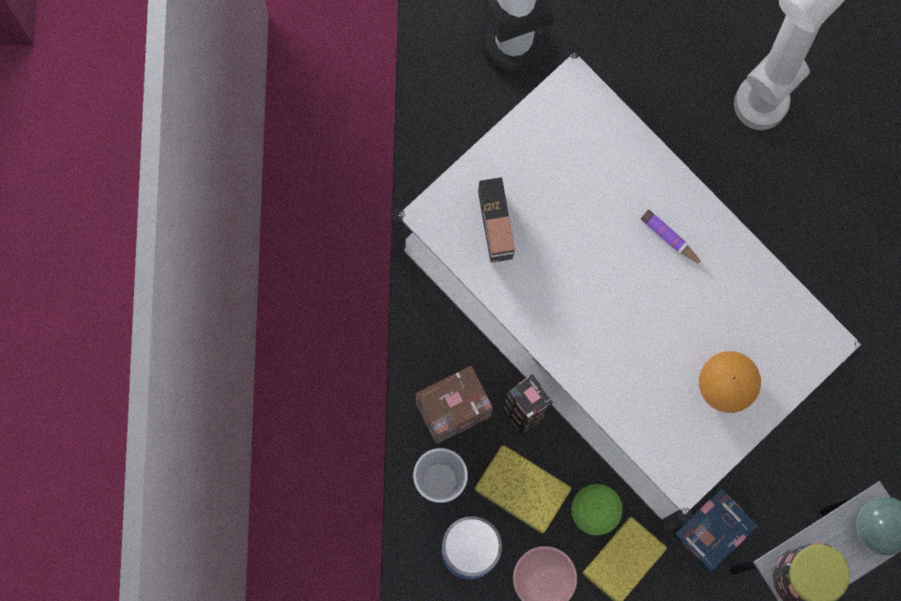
> i need the depth for the box at (496, 220)
2.68 m
> i need the depth for the sponge at (624, 560)
2.86 m
> i need the depth for the marker at (669, 236)
2.73 m
